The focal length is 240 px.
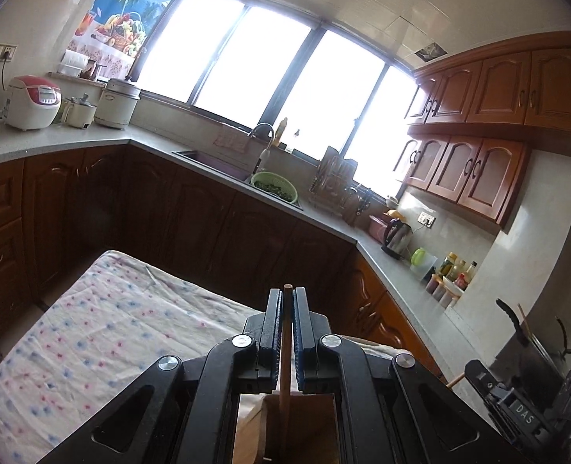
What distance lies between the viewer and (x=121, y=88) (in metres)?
0.998

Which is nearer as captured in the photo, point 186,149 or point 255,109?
point 186,149

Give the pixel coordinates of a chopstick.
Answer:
[283,368]

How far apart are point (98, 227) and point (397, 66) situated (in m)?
2.616

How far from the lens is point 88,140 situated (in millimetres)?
746

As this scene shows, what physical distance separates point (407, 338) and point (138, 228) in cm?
147.3

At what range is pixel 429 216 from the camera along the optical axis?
1.568 m

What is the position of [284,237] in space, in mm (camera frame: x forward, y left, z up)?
(1313, 5, -32)

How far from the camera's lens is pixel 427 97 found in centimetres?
134.6

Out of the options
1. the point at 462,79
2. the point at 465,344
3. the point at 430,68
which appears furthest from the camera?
the point at 430,68

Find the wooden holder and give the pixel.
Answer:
[274, 438]

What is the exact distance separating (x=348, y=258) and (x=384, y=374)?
132.4cm

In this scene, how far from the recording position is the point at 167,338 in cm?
30.2

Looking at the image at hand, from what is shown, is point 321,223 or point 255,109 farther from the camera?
point 255,109

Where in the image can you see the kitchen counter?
(397, 274)

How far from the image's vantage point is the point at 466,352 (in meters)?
0.588

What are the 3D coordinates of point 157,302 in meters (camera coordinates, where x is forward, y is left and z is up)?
(0.357, 0.217, -0.120)

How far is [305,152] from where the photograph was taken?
1878 mm

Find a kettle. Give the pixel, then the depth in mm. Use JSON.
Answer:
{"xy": [397, 233], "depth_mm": 1407}

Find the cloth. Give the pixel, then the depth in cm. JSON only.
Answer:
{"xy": [100, 321], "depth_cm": 25.5}

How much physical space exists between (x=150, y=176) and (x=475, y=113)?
179.1 cm

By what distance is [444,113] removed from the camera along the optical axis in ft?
3.678
